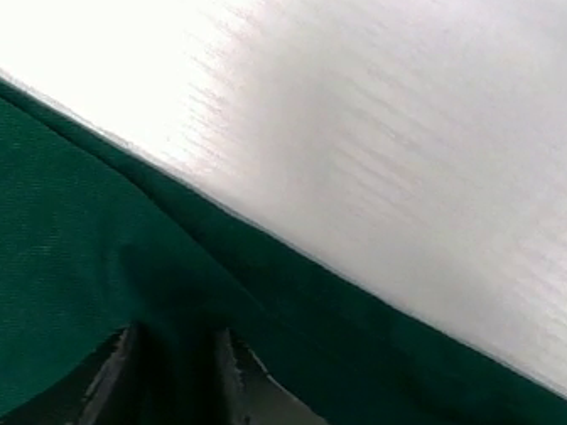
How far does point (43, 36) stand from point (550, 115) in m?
0.108

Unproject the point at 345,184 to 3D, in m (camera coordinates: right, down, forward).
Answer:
(0.013, -0.006, 0.147)

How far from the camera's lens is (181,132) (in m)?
0.145

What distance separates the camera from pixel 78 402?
93 millimetres

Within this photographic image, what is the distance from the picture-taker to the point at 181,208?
0.145 metres

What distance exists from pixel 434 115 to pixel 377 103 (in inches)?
0.48

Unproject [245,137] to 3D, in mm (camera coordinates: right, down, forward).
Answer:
(-8, -16, 145)

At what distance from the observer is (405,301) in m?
0.152

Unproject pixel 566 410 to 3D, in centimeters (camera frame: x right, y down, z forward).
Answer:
(6.4, 4.5, 15.5)

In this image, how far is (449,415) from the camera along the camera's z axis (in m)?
0.153

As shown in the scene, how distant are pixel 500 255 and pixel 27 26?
0.373 feet

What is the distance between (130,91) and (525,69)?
0.082 metres

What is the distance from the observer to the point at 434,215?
149 millimetres

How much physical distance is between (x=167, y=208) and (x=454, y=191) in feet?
0.203

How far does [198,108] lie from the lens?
14.4cm

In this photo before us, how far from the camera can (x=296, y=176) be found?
0.147 metres

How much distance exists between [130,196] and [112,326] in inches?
1.21

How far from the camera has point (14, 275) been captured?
0.148 m
